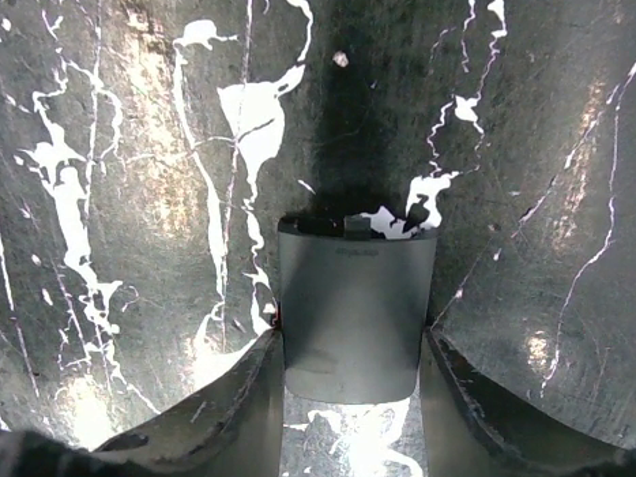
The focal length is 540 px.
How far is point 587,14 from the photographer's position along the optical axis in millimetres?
102

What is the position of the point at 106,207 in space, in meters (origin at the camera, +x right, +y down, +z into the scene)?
(-0.050, -0.007, 0.133)

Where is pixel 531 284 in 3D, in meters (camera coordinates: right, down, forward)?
(0.056, 0.012, 0.135)

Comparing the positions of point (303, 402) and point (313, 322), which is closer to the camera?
point (313, 322)

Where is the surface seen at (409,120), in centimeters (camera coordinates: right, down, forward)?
(2.0, -2.5, 11.6)

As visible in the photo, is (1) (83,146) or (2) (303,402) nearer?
(1) (83,146)

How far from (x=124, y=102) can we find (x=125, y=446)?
0.248ft

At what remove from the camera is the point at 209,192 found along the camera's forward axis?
129 millimetres

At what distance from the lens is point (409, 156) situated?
120mm

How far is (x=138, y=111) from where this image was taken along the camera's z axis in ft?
0.393

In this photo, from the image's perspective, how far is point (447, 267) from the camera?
0.134 meters

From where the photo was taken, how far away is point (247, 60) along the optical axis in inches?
4.43

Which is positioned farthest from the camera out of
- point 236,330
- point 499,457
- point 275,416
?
point 236,330

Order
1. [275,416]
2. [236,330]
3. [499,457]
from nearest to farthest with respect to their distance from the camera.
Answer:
[499,457] → [275,416] → [236,330]

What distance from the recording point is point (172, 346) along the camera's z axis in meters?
0.155

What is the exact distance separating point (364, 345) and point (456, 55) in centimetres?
7.5

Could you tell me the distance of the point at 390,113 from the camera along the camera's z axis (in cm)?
11.6

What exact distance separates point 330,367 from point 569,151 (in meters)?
0.082

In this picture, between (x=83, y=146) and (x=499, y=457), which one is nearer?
(x=499, y=457)

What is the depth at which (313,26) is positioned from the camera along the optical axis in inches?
4.25

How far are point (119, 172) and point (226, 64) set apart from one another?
3.7 centimetres

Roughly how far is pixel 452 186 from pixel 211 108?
56 mm

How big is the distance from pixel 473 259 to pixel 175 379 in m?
0.095
